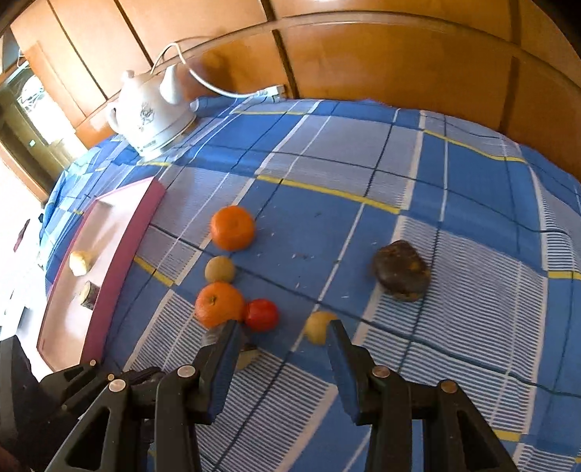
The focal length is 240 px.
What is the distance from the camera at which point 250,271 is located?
0.676 ft

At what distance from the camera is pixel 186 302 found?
0.20 metres

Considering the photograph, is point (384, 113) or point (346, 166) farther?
point (384, 113)

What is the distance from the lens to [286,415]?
0.423 feet

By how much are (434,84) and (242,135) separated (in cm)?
31.8

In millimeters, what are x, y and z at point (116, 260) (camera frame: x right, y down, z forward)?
(-199, 23, 220)

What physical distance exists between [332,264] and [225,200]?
0.15m

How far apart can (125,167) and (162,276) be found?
380 millimetres

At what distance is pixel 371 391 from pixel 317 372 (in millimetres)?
92

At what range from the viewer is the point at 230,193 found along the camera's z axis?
0.27 metres

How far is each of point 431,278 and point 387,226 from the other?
61mm

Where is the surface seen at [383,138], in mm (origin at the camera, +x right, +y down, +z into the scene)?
(118, -127, 271)

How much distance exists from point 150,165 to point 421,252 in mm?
452

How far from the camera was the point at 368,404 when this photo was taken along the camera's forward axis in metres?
0.06

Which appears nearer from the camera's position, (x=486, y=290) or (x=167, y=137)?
(x=486, y=290)

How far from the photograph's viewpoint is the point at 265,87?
0.42 m

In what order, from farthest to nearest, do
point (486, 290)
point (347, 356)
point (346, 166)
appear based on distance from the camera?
point (346, 166) > point (486, 290) > point (347, 356)

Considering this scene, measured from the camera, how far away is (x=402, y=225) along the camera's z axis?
19.8 cm

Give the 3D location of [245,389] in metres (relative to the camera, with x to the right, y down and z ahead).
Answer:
(-0.033, 0.111, 0.146)

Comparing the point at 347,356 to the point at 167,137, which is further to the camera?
the point at 167,137

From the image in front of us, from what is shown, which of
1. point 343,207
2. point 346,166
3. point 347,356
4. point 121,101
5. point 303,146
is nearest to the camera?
point 347,356

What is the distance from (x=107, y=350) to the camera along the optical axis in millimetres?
182

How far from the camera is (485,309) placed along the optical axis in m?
0.14
